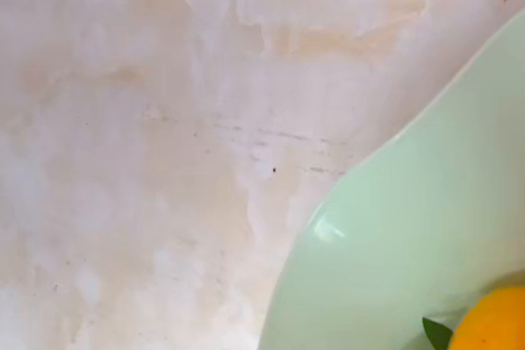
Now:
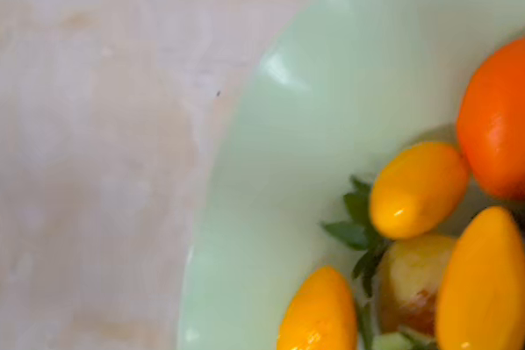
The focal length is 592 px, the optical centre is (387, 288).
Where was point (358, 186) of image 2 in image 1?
[430, 332]
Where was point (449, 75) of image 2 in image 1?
out of view
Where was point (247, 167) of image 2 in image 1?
[302, 328]
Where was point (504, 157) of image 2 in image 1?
out of view
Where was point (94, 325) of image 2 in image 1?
out of view
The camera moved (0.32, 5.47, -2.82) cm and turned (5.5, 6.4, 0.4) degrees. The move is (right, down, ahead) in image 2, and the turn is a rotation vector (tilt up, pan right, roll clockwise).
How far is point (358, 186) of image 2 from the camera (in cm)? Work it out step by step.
In image 1: (430, 332)
Lens distortion: small, but non-square pixels can throw off triangulation
Depth ≈ 18.1 cm
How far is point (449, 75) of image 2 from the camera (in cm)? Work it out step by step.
In image 1: out of view, so can't triangulate
Depth ≈ 17.1 cm
